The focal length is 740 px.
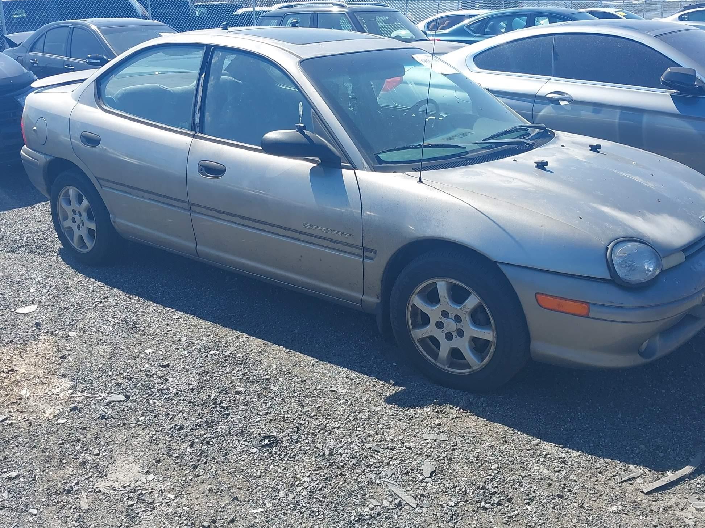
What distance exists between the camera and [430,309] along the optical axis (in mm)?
3665

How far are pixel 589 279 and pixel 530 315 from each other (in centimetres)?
31

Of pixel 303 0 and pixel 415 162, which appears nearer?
pixel 415 162

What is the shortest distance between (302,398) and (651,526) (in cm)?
168

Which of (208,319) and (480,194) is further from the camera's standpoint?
(208,319)

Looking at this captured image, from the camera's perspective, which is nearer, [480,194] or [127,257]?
[480,194]

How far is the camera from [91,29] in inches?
411

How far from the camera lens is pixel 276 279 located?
4.35 metres

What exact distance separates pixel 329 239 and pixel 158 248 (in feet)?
5.58

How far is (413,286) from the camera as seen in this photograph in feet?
12.1

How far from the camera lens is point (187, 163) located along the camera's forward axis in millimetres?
4538

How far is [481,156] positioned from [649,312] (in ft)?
4.31

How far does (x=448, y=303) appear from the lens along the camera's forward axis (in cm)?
359

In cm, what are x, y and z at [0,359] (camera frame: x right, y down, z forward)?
(-198, 54, 423)

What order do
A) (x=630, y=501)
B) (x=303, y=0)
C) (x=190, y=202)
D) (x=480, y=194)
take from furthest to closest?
(x=303, y=0) → (x=190, y=202) → (x=480, y=194) → (x=630, y=501)

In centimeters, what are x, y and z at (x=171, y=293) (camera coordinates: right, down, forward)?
(-123, 20, 508)

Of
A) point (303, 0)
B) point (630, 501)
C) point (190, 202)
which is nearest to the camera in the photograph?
point (630, 501)

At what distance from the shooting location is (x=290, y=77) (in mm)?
4236

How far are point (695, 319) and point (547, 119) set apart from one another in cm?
329

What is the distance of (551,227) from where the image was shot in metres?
3.38

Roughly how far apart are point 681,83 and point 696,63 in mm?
363

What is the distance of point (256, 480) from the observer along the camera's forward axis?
10.1 ft

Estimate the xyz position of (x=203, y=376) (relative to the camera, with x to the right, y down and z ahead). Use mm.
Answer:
(-787, 596, 3934)
